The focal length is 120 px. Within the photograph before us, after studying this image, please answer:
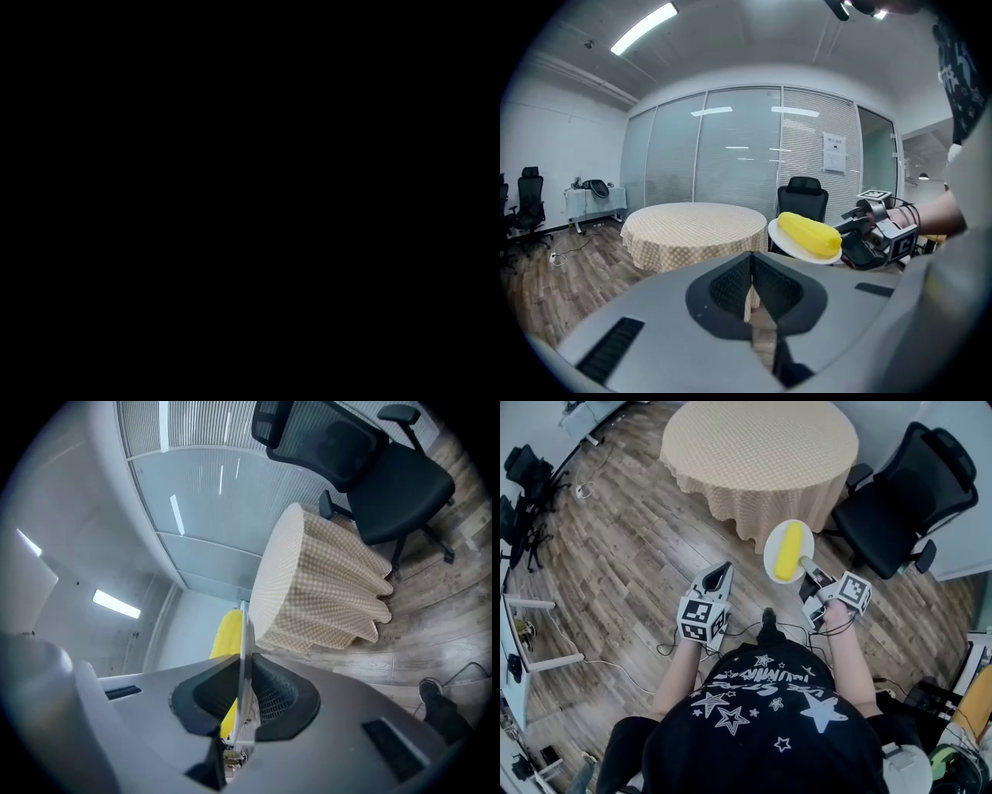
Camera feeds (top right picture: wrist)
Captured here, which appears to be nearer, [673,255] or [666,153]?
[673,255]

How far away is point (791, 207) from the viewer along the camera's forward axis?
3.727 feet

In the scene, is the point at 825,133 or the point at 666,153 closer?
the point at 825,133

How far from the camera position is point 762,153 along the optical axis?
1.345 metres

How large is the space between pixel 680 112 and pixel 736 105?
92.5cm

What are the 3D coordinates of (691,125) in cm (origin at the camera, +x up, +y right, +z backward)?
(103.4, -82.2, -144.5)

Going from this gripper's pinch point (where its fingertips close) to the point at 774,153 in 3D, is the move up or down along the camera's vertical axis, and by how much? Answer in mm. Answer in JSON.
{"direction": "up", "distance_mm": 560}

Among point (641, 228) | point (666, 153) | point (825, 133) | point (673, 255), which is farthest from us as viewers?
point (666, 153)

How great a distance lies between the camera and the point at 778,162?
132.6 cm

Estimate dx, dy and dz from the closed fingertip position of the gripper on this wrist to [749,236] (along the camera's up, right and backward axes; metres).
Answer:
(-0.140, 0.005, -0.421)

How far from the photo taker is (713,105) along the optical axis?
54.46 inches

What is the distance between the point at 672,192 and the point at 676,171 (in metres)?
0.336

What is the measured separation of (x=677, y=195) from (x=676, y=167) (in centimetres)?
40.6

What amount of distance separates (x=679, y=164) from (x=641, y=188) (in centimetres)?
100.0

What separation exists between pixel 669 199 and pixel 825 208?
6.702 ft

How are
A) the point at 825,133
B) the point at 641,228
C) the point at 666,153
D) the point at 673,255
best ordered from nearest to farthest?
the point at 673,255 < the point at 641,228 < the point at 825,133 < the point at 666,153

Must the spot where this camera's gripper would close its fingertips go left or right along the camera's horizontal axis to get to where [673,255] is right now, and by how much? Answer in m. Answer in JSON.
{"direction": "left", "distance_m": 0.287}

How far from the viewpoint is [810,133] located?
4.062 ft

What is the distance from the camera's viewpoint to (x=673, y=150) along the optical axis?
1.507m

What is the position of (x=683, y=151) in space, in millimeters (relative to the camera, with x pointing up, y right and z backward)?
(641, -920, -1486)

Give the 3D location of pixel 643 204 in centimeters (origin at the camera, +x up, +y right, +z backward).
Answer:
(-15.4, -187.0, -167.6)

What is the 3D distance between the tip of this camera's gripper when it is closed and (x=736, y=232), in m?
0.474

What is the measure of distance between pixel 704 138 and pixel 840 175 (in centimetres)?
185.3

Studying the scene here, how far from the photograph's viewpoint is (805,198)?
3.605 feet

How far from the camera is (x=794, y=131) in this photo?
1.266m

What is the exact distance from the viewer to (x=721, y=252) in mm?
435
